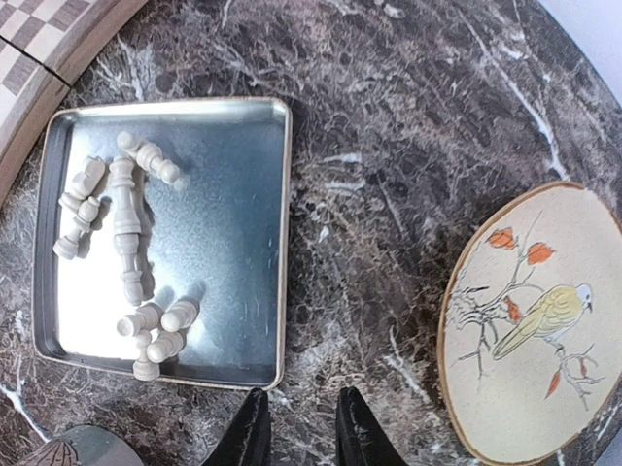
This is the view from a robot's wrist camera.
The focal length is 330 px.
(1) What advance is still needed to bring the fingertips level with the bird-painted plate at 530,330?
Solution: 7cm forward.
(2) Is the grey metal tray at 217,251 leftward or rightward of the gripper?
Solution: Going by the photo, left.
(3) Lateral shift needed to align the end effector with the bird-painted plate at 530,330?
Solution: 15cm right, approximately.
